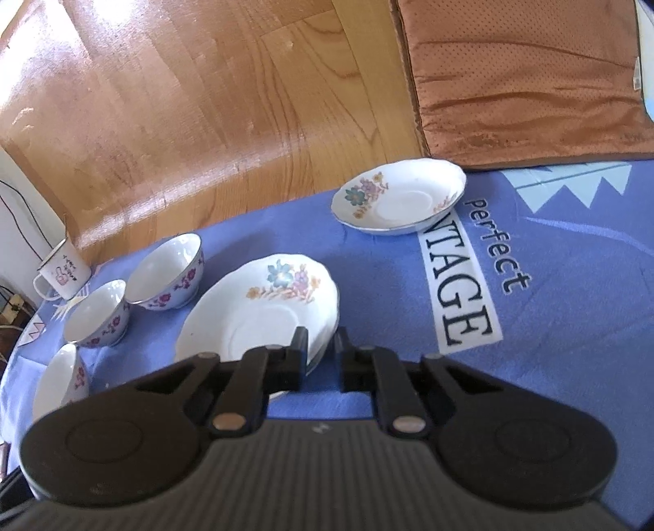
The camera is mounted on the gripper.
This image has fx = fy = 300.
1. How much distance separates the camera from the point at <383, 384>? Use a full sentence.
The distance from the camera to the point at <383, 384> comes out to 7.3 centimeters.
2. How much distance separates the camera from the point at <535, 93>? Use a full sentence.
The distance from the camera to the point at <535, 93> comes out to 24.4 centimeters.
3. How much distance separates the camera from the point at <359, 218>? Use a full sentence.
The distance from the camera to the point at <359, 218> comes out to 25.5 centimeters.
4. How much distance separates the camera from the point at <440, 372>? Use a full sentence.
The distance from the camera to the point at <440, 372> comes out to 7.5 centimeters.
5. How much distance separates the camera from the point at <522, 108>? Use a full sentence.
The distance from the camera to the point at <522, 108> comes out to 25.6 centimeters.
